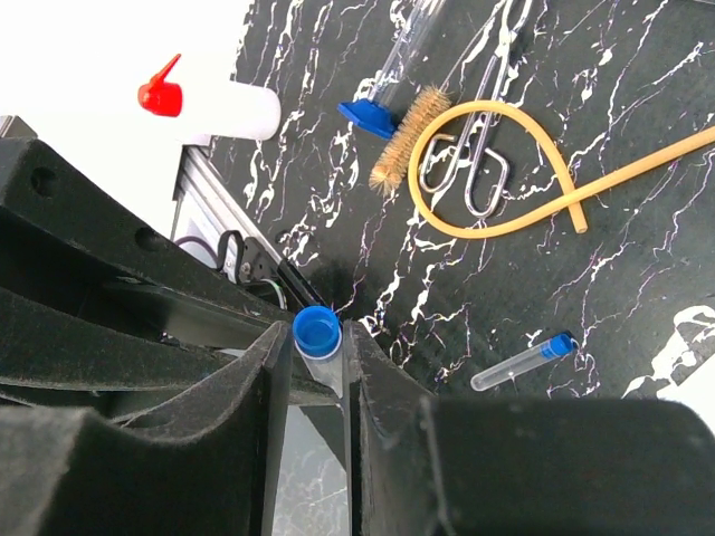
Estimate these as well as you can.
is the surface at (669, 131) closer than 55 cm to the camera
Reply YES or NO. YES.
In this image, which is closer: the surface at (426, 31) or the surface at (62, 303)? Looks like the surface at (62, 303).
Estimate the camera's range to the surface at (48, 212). Close to 12.3 cm.
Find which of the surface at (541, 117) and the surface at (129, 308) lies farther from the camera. The surface at (541, 117) is the more distant one.
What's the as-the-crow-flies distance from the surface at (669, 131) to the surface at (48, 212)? The distance is about 30.4 cm.
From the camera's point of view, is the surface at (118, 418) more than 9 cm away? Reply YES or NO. YES.
